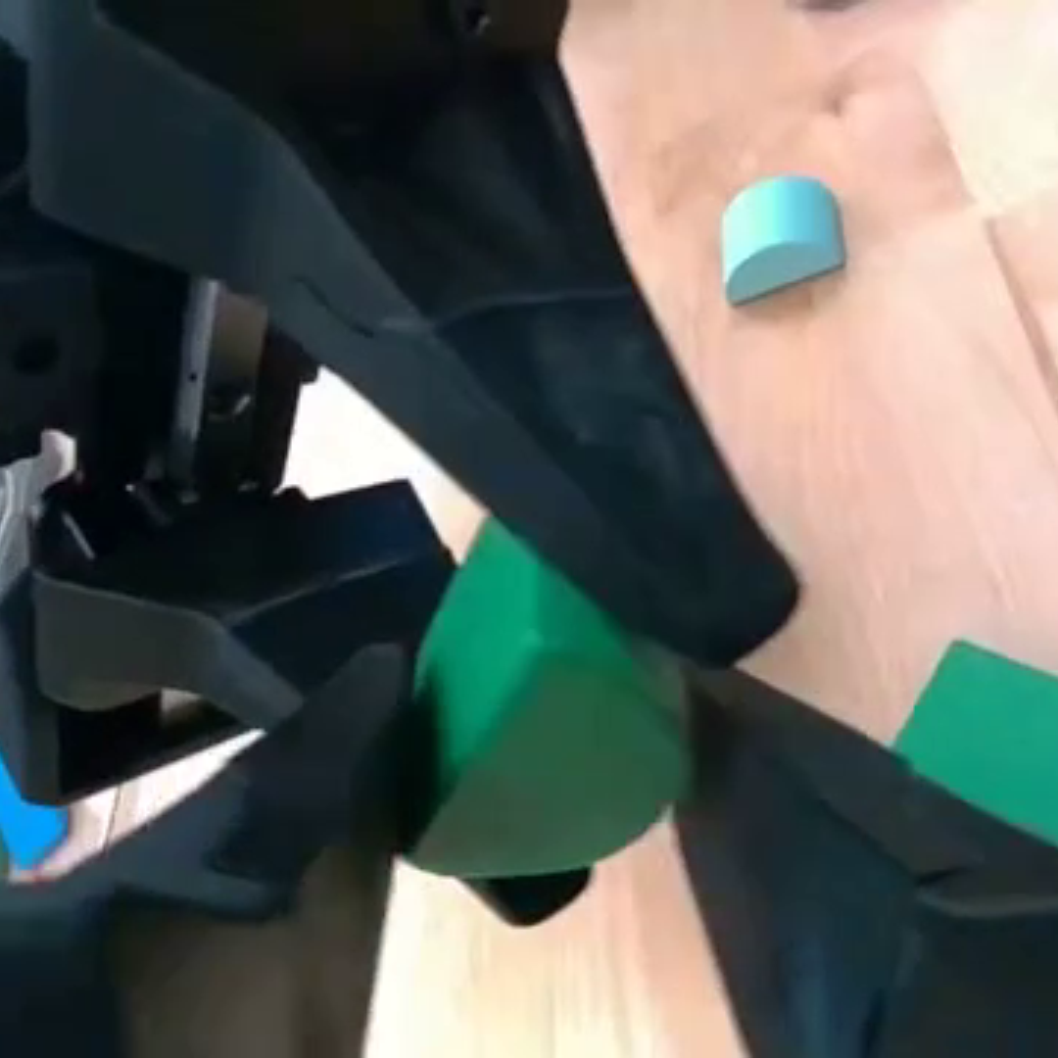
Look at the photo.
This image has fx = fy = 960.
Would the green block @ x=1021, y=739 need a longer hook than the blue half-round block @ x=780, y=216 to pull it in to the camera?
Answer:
no
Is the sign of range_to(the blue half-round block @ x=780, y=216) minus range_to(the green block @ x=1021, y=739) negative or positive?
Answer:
positive
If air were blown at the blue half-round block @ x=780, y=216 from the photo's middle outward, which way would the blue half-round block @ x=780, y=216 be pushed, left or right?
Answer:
right
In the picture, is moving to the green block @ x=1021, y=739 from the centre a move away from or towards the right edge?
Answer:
towards
